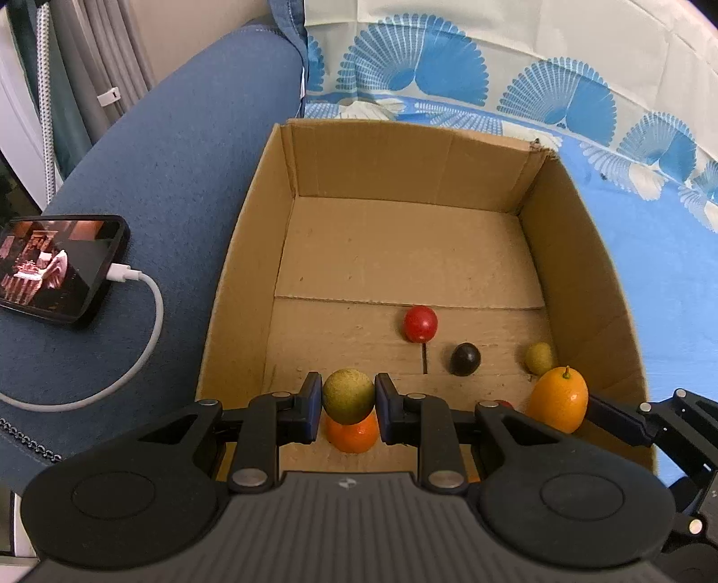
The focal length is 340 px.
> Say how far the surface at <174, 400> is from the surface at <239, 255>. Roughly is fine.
About 106 millimeters.
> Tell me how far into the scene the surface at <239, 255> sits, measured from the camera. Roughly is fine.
About 212 millimeters.
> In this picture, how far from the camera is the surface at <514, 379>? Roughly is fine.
About 263 millimeters.
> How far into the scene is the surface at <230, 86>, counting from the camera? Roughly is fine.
About 307 millimeters.
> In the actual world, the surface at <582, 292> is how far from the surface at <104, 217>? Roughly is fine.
About 370 millimeters.
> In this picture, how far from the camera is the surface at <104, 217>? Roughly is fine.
About 168 millimeters.
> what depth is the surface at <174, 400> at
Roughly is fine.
About 189 millimeters.
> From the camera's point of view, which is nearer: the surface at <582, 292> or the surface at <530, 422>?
The surface at <530, 422>.
